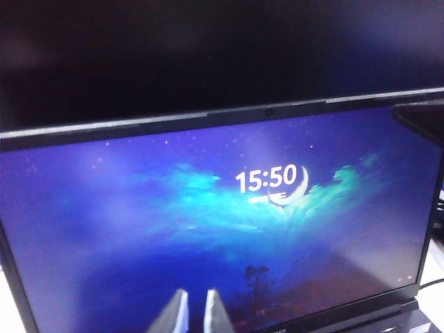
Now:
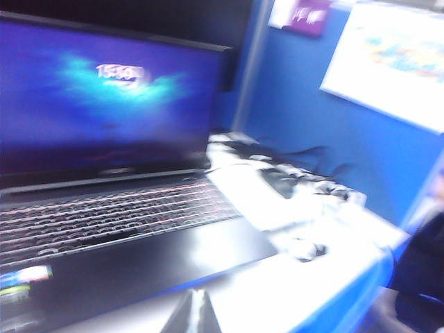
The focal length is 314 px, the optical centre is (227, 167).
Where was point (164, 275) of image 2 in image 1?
out of view
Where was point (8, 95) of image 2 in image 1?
[87, 262]
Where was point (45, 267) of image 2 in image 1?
out of view
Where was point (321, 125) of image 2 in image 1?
out of view
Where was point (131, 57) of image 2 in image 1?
[296, 147]
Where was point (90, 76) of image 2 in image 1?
[225, 196]
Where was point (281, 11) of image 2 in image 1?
out of view
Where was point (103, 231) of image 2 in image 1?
out of view
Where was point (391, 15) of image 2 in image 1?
out of view
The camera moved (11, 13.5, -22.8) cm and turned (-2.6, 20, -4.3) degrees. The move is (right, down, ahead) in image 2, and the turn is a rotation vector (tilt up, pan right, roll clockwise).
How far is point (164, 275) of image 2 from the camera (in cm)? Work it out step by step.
Match in image 1: out of view, so can't triangulate
Depth by eye: about 39.0 cm
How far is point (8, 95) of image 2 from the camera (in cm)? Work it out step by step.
Match in image 1: (87, 262)
Lens distortion: small
With the camera's turn undone = (87, 262) rotated by (2.6, -20, 4.3) degrees = (-82, 252)
Disparity in y = 252 - 95 = 157 px
Pixels from centre = 252 - 167 = 85 px
Depth = (focal length * move down - pixels from centre * move ahead) / disparity = (314 * 13.5 - 85 * (-22.8)) / 157 = (4239 - (-1938)) / 157 = 6177 / 157 = 39.3 cm
